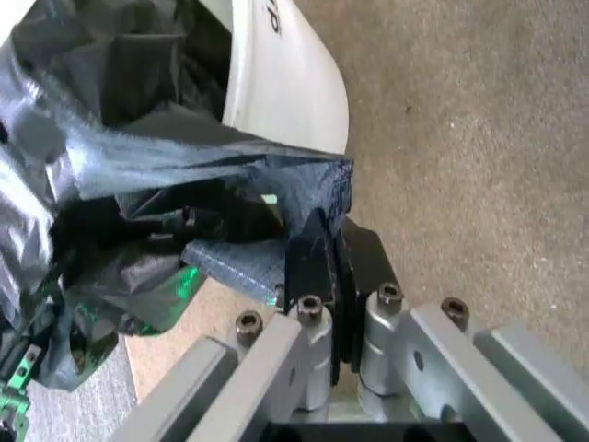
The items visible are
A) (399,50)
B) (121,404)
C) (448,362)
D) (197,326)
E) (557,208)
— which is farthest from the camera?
(121,404)

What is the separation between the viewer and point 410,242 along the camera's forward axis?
1.208ft

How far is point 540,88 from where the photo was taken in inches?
11.83

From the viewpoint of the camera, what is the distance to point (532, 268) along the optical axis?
1.009 ft

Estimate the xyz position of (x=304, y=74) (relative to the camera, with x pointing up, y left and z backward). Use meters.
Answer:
(0.098, -0.011, -0.267)

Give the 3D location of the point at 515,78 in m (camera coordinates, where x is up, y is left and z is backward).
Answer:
(0.111, -0.235, -0.311)

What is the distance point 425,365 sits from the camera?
0.07 metres

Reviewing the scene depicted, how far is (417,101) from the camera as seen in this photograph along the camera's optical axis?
0.36m

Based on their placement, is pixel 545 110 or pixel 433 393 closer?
pixel 433 393

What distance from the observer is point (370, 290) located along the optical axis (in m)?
0.10

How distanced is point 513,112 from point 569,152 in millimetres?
56

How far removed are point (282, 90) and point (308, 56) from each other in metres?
0.07

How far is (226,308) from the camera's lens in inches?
20.78

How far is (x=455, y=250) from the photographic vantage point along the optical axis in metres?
0.34

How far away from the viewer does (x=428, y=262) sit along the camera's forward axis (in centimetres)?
35.9

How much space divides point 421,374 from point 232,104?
0.469 feet

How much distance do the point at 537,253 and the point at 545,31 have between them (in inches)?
6.59

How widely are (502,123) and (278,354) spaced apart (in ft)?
1.15

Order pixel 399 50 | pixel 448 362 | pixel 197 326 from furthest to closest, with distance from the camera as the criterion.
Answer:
pixel 197 326 > pixel 399 50 > pixel 448 362

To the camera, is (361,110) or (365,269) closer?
(365,269)

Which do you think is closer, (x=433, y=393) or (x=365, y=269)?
(x=433, y=393)

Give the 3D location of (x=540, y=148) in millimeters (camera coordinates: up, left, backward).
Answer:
(55, -254, -302)

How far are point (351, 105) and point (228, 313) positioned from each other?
1.081ft
